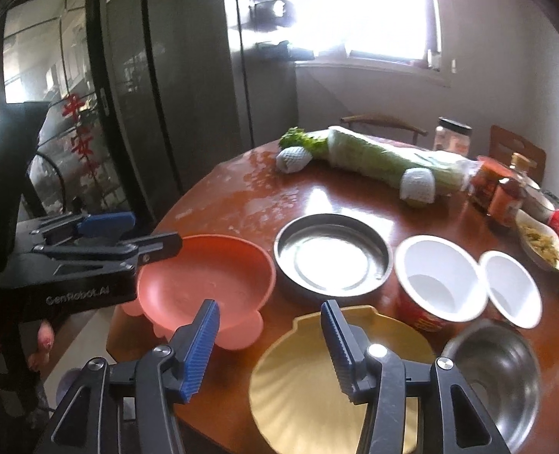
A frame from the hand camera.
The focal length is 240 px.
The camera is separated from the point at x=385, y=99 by 112.2 centimeters.
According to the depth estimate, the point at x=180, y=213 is 38.2 centimeters from the camera.
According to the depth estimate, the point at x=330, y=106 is 127.6 centimeters from the camera.
